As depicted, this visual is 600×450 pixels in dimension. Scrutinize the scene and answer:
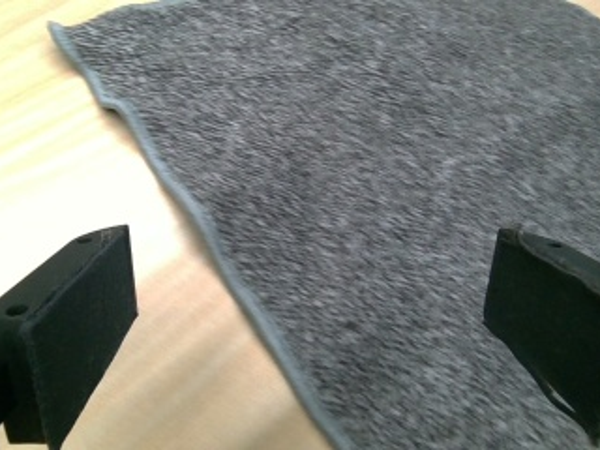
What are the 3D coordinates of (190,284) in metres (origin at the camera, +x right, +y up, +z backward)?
(-0.036, -0.019, -0.131)

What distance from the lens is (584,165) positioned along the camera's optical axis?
19.3 cm

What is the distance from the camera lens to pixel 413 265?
0.151m

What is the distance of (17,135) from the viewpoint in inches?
5.67

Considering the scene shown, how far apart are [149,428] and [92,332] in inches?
2.02

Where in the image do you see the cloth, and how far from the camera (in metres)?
(400,188), 0.166 metres

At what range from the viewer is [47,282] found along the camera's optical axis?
0.066 meters

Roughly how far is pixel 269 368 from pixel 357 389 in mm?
28

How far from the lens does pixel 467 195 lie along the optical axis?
0.171 m

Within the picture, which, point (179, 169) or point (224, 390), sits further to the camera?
point (179, 169)

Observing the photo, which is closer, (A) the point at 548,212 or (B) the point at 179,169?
(B) the point at 179,169

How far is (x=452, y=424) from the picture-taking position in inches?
5.00

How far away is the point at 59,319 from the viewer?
0.063 m

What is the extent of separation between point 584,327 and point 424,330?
0.238 ft

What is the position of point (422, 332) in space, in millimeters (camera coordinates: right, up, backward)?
(41, -36, -139)

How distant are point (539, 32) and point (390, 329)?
207 millimetres

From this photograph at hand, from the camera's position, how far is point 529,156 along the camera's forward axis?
189 mm

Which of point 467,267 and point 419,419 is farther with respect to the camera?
point 467,267
